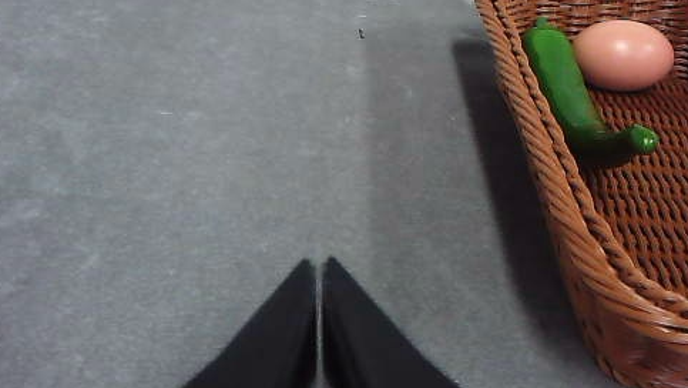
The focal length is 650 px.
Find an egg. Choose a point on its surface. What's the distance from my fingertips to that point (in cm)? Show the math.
Where the fingertips would meet: pixel (324, 276), depth ≈ 12.3 cm
Egg: pixel (623, 56), depth ≈ 39.2 cm
Ahead = object depth − fingertip depth = 39.2 − 12.3 = 26.9 cm
Right of the fingertips ≈ 18.2 cm
Down from the fingertips ≈ -6.8 cm
Total distance = √(ahead² + right² + down²) = √(26.9² + 18.2² + (-6.8)²) = 33.2 cm
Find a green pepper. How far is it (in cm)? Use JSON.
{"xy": [573, 93], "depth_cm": 35.1}
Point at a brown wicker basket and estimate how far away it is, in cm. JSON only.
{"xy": [623, 277], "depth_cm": 20.5}
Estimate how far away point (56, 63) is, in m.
0.407
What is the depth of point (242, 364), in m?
0.084
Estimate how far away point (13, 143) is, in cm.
33.7
